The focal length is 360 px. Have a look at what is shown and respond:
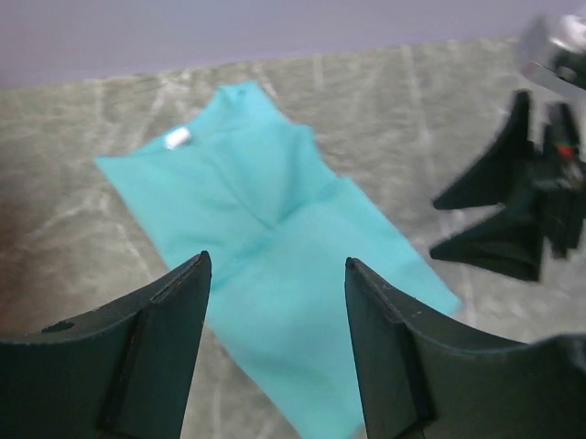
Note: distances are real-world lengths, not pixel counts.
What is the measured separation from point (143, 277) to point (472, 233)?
301 millimetres

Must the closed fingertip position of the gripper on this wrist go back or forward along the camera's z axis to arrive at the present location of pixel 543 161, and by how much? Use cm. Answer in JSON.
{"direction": "forward", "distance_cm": 7.0}

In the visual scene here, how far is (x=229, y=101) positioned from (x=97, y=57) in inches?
5.84

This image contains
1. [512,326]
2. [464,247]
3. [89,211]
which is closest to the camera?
[464,247]

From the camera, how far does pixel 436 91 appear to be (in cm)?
53.0

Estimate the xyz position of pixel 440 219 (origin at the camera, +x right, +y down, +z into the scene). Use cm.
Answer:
(19.2, -0.2, 46.1)

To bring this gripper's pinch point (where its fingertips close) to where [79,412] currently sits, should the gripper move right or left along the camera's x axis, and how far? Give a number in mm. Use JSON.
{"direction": "left", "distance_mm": 32}

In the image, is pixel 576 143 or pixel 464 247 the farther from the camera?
pixel 464 247

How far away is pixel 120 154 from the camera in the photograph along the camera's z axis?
389mm

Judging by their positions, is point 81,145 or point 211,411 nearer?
point 211,411

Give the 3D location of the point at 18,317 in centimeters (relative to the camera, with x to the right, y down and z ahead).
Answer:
(-24.7, 8.7, 32.1)

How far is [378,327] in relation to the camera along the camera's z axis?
0.094 meters

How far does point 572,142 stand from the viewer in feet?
0.700

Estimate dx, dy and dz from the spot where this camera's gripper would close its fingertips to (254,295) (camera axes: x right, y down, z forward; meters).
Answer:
(-0.033, 0.059, 0.221)

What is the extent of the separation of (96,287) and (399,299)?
0.331m

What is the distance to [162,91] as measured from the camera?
42.4 cm

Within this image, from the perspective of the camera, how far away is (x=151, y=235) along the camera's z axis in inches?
14.58

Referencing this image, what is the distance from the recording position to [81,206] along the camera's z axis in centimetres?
36.3

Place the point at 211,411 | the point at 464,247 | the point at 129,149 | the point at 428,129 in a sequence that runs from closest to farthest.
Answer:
1. the point at 464,247
2. the point at 211,411
3. the point at 129,149
4. the point at 428,129

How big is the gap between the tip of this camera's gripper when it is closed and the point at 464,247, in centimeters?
19.2

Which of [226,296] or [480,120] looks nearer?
[226,296]

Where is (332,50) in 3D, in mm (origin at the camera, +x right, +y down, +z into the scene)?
(58, -242, 505)

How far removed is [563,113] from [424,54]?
0.368 meters

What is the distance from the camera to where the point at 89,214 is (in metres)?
0.362

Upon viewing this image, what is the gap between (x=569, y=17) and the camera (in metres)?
0.189

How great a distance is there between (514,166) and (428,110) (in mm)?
259

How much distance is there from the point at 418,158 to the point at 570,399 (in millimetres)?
483
